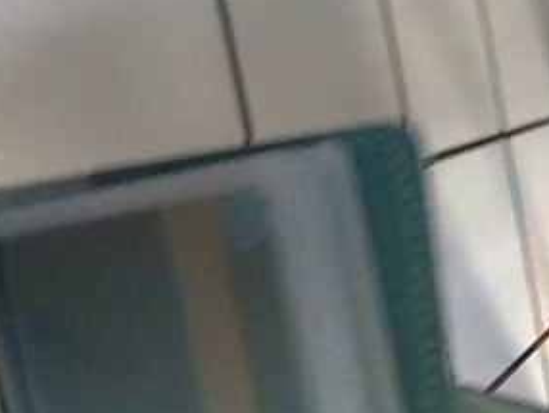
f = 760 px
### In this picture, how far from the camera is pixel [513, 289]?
About 14.5 inches from the camera.

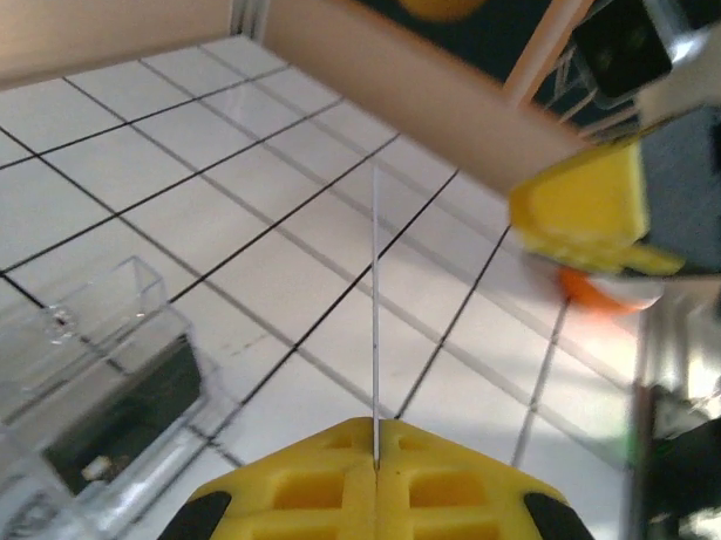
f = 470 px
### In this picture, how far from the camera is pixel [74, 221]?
About 15.3 inches from the camera.

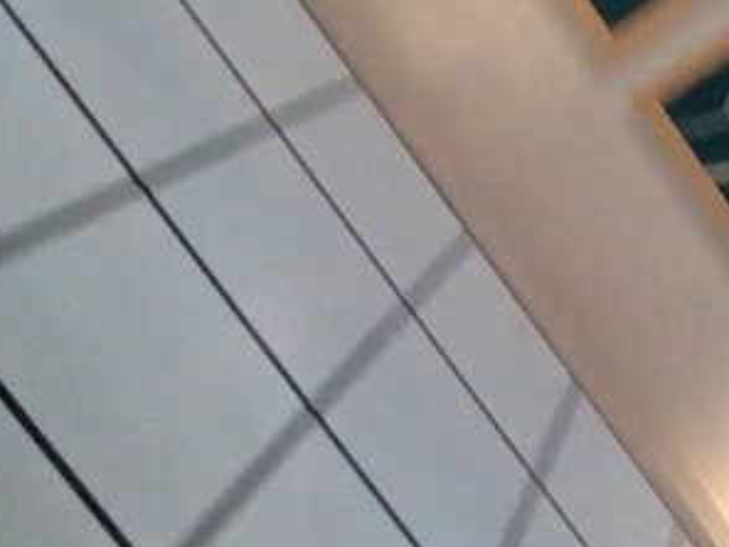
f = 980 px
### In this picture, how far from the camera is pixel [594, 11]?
About 19.4 inches from the camera.

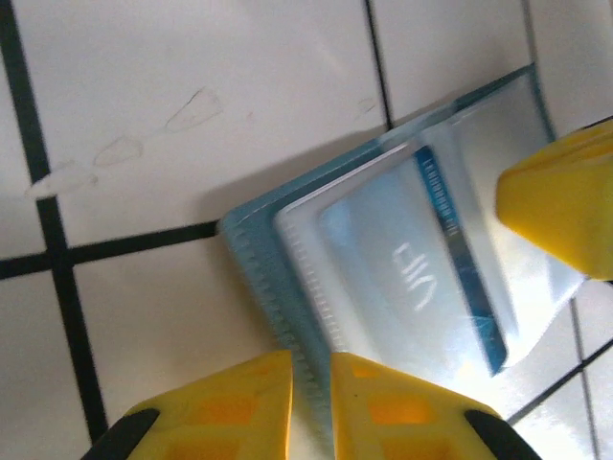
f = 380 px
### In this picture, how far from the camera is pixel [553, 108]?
About 7.2 inches from the camera.

